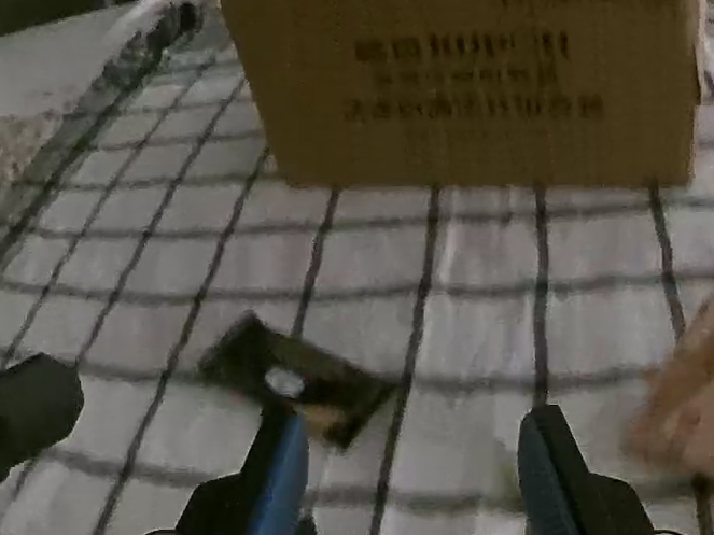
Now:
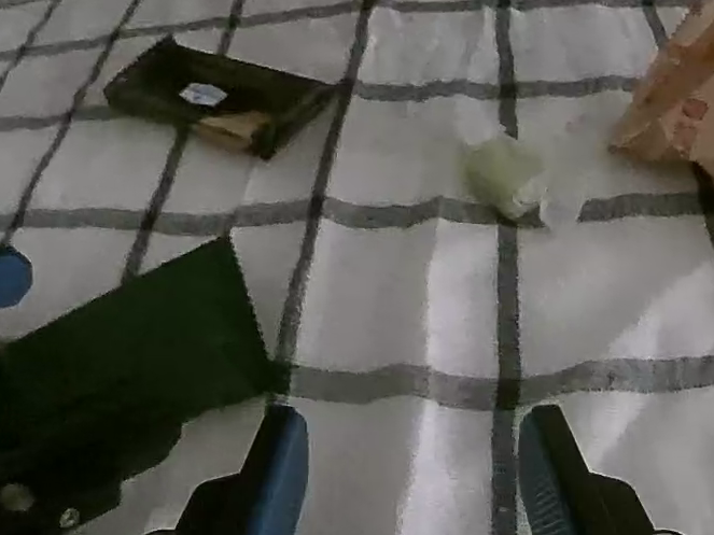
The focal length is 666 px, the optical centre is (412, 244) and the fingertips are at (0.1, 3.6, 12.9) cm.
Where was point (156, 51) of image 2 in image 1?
[240, 326]
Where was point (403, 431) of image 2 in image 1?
out of view
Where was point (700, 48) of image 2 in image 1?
[701, 355]
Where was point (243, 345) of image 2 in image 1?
out of view
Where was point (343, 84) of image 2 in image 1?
[402, 378]
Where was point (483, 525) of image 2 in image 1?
out of view
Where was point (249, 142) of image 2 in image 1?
[325, 430]
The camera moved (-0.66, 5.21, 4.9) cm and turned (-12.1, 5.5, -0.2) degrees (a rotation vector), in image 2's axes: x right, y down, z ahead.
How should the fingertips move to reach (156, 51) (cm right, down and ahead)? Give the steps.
Match in image 1: (240, 326)
Lens distortion: too large to triangulate
Depth ≈ 24.2 cm
Right of the camera ≈ -10.1 cm
Down from the camera ≈ -7.6 cm
From the fingertips = (right, down, depth) - fingertips = (-10.1, -7.6, 24.2) - (0.1, 3.6, 12.9) = (-10.2, -11.2, 11.3) cm
Between the fingers? no
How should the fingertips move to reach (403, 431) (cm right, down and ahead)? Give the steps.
Match in image 1: out of view, so can't triangulate
Depth ≈ 15.2 cm
Right of the camera = (x - centre x) × depth / focal length = (403 - 412) × 15.2 / 666 = -0.2 cm
Down from the camera = (y - centre y) × depth / focal length = (431 - 244) × 15.2 / 666 = 4.3 cm
From the fingertips = (right, down, depth) - fingertips = (-0.2, 4.3, 15.2) - (0.1, 3.6, 12.9) = (-0.3, 0.7, 2.3) cm
Between the fingers? no
